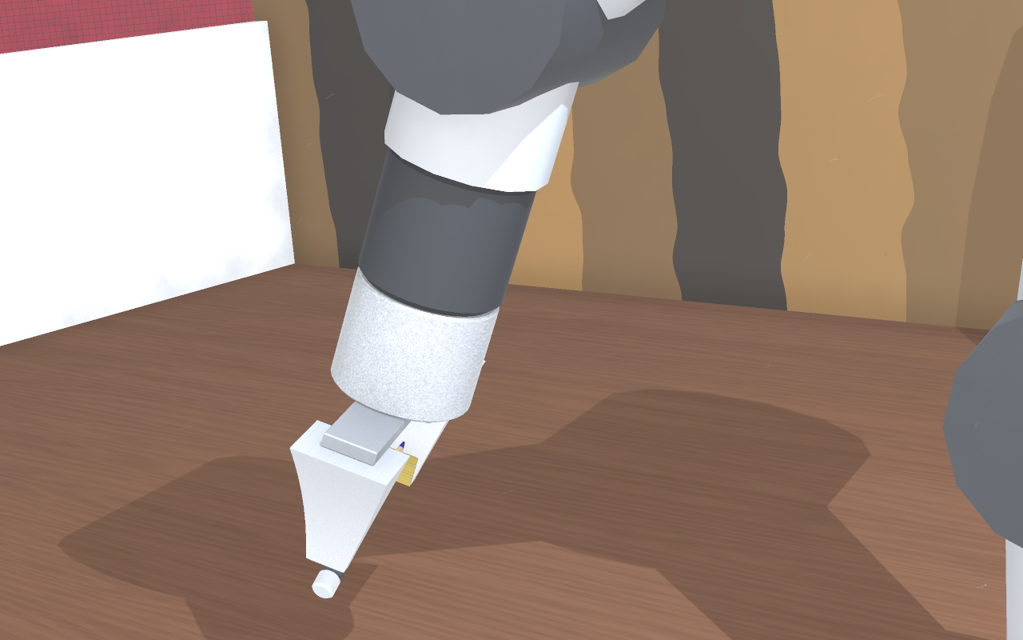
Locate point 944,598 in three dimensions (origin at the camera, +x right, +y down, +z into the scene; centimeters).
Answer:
(20.8, 13.3, 79.4)

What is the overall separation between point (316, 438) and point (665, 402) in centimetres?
54.7

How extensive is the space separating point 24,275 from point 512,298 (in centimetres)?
44.3

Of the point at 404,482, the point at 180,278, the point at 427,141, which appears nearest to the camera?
the point at 427,141

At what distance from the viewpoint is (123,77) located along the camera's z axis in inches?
61.48

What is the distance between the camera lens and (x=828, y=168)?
132.0 centimetres

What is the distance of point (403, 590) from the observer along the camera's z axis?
85.7 cm

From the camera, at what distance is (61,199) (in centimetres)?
152.1

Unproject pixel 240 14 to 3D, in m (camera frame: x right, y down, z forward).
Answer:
(-0.401, -0.451, 2.443)

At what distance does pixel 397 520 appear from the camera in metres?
0.96

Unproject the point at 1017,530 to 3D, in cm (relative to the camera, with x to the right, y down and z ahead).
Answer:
(16.0, 6.7, 52.4)

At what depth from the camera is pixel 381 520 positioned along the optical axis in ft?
3.16

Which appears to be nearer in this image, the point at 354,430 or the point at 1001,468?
the point at 1001,468

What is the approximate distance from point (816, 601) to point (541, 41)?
0.36m

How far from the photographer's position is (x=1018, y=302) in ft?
1.75

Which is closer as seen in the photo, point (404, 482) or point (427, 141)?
point (427, 141)

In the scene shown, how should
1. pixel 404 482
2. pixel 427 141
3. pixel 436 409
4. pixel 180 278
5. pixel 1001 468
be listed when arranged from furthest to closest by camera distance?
pixel 180 278
pixel 404 482
pixel 436 409
pixel 427 141
pixel 1001 468

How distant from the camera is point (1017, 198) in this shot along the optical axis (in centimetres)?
122.5

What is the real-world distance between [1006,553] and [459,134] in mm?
243

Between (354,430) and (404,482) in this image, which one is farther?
(404,482)

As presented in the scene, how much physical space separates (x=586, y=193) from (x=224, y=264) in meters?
0.41

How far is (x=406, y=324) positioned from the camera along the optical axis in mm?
637

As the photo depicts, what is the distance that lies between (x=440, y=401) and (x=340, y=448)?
50 millimetres
